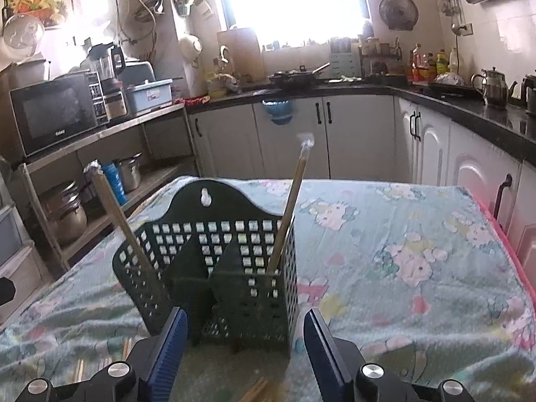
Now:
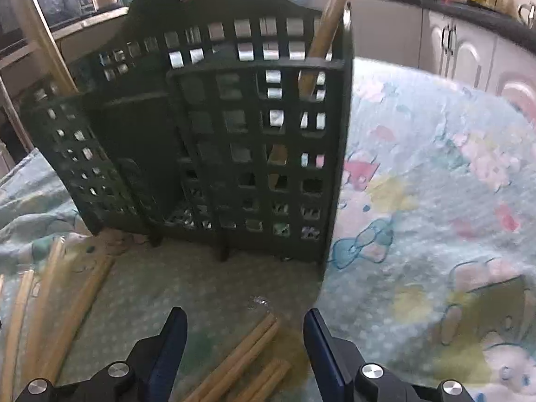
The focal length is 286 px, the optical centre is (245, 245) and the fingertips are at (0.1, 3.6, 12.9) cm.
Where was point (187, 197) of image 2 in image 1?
[214, 318]
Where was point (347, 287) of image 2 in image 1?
[301, 362]
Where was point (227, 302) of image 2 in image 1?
[239, 373]
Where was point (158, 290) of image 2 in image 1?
[201, 370]
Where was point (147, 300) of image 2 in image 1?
[195, 375]
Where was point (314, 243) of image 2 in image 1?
[282, 342]
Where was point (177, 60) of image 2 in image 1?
[203, 239]
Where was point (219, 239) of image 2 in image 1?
[232, 342]
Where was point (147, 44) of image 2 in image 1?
[185, 227]
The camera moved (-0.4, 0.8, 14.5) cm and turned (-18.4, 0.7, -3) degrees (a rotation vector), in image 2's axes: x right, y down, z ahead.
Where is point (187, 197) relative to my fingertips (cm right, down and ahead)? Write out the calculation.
In image 1: (214, 318)
Lens distortion: too large to triangulate
Estimated depth ≈ 14.3 cm
Right of the camera = (x - centre x) · depth / focal length = (187 - 245) · 14.3 / 286 = -2.9 cm
Down from the camera = (y - centre y) · depth / focal length = (197 - 245) · 14.3 / 286 = -2.4 cm
From the fingertips = (right, down, depth) - fingertips = (-2.9, -2.4, 14.3) - (0.1, 3.6, 12.9) = (-3.0, -6.0, 1.4) cm
Between the fingers? no
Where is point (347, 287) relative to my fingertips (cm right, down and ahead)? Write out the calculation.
In image 1: (301, 362)
Lens distortion: small
Without the rotation = (301, 362) rotated by (18.4, -0.7, 3) degrees = (290, 267)
Shift in x = 290 - 347 = -57 px
Pixels from centre = 290 - 245 = 45 px
Depth = (focal length · move right - pixels from centre · move ahead) / shift = (286 · (-0.4) - 45 · 14.5) / (-57) = (-114.4 - 652.5) / (-57) = -766.9 / (-57) = 13.5 cm
Right of the camera ≈ 5.1 cm
Down from the camera ≈ 2.0 cm
From the fingertips = (right, down, depth) - fingertips = (5.1, 2.0, 13.5) - (0.1, 3.6, 12.9) = (5.0, -1.6, 0.6) cm
Between the fingers? maybe
